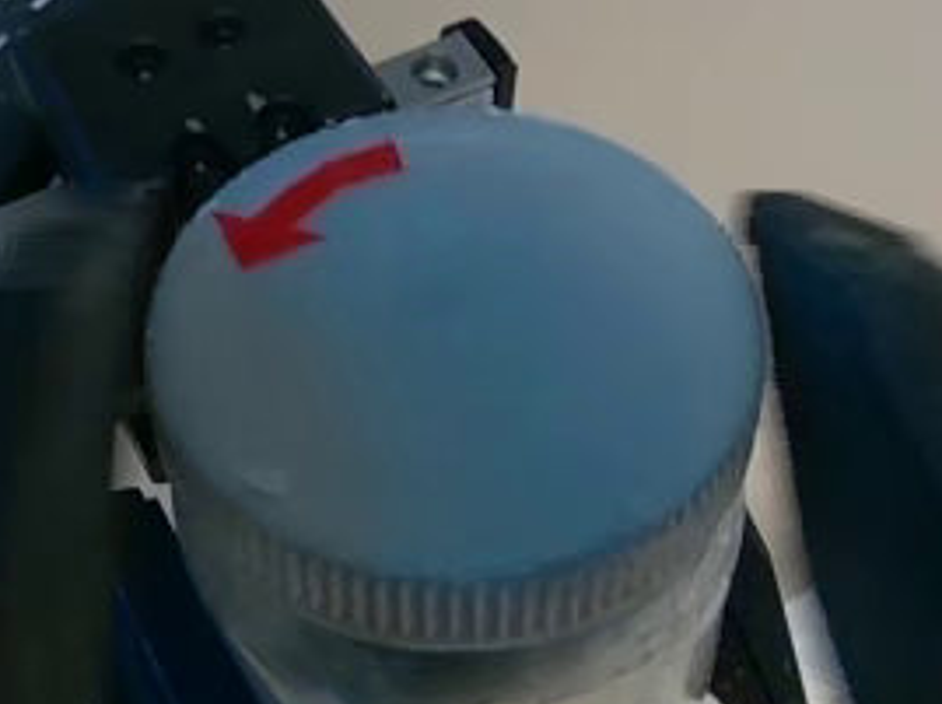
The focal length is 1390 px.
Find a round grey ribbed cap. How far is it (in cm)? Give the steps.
Pixel: (460, 352)
Edges: (148, 380), (761, 380)
Size in pixels = 761 − 148 = 613 px
Actual size ≈ 5.0 cm
Depth = focal length × actual size ÷ size in pixels = 1390 × 5.0 ÷ 613 = 11.3 cm
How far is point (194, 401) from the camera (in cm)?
11.5
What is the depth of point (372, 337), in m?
0.12
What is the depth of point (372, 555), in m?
0.10
